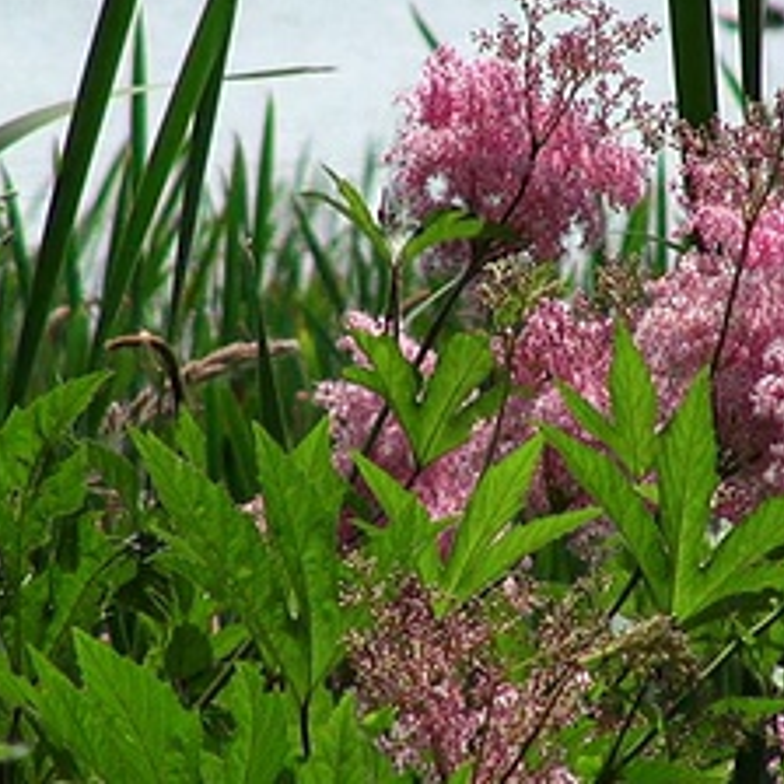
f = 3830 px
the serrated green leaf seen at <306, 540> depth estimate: 153 centimetres
